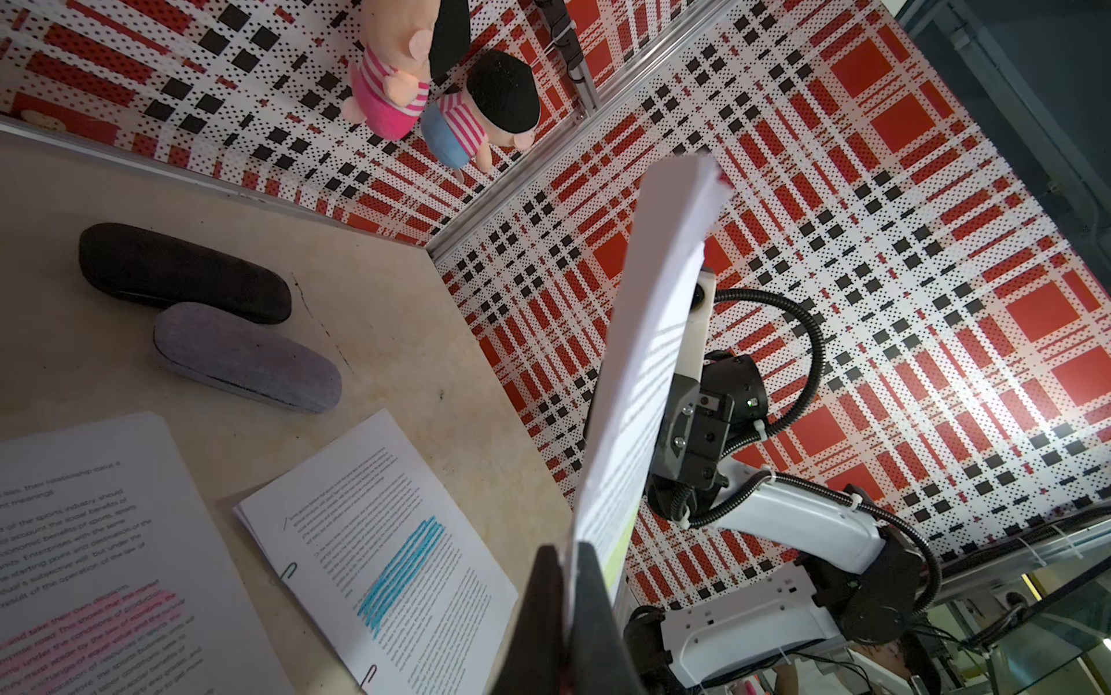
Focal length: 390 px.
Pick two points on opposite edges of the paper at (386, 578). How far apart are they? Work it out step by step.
True size ~ 20.8 cm
Edges: (319, 627), (467, 520)
Size in pixels = sqrt((467 - 319)**2 + (627 - 520)**2) = 183 px
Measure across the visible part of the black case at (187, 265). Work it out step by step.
True size ~ 5.7 cm
Edges: (178, 302), (193, 243)
Size in pixels = sqrt((193 - 178)**2 + (302 - 243)**2) = 61 px
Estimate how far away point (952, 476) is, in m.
0.663
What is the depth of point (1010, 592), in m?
0.621
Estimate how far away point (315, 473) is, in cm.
39.2
